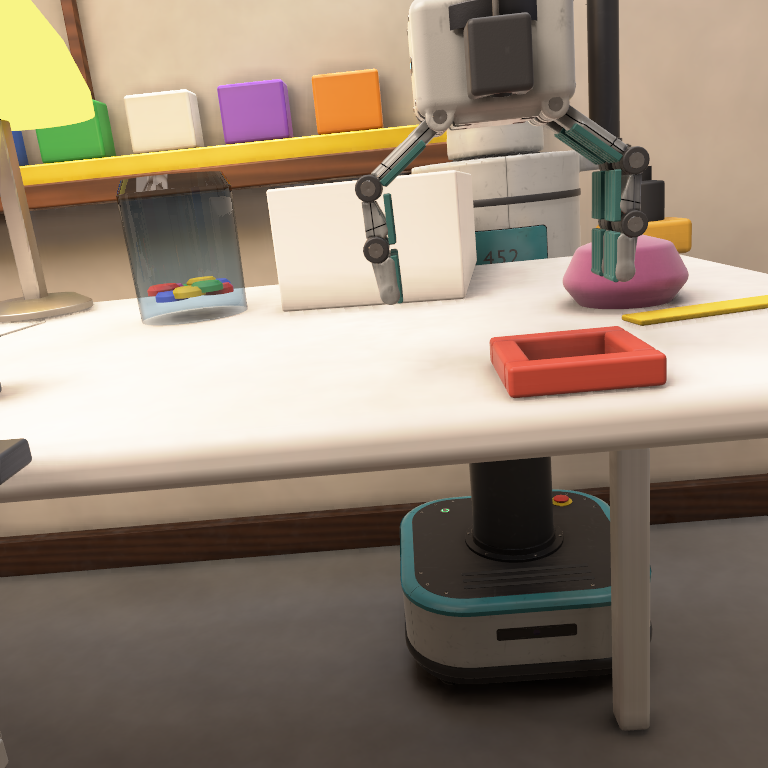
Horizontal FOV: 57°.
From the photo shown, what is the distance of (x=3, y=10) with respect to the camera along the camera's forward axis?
821 millimetres

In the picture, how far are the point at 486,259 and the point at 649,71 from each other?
0.80 meters

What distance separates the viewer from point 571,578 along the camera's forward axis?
4.157ft

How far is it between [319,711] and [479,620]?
13.66 inches

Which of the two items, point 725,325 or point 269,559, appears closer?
point 725,325

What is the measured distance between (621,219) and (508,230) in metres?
0.75

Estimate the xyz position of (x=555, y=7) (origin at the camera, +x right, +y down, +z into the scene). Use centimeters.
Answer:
(8.8, -19.3, 36.2)

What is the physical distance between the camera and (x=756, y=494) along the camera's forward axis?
1.81 meters

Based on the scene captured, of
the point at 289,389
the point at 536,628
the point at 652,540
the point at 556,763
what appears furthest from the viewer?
the point at 652,540

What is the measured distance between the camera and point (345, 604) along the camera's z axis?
1618 mm

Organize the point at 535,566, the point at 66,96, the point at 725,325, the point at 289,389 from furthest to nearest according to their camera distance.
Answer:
the point at 535,566
the point at 66,96
the point at 725,325
the point at 289,389

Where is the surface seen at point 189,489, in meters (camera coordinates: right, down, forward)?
(-0.518, 0.281, 1.874)

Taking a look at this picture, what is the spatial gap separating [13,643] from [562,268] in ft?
4.83

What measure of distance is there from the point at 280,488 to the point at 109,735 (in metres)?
0.73

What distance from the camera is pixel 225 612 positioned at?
163.5cm

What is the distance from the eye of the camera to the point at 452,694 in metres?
1.30

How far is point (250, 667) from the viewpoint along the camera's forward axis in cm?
143.1

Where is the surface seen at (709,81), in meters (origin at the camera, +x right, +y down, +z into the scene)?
(0.736, -0.684, 1.591)

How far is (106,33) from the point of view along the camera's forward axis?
150.7 cm

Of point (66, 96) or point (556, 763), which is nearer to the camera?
point (66, 96)

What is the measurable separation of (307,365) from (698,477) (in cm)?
161.7

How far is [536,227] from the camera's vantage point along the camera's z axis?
113.2 cm

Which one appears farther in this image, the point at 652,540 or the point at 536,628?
the point at 652,540
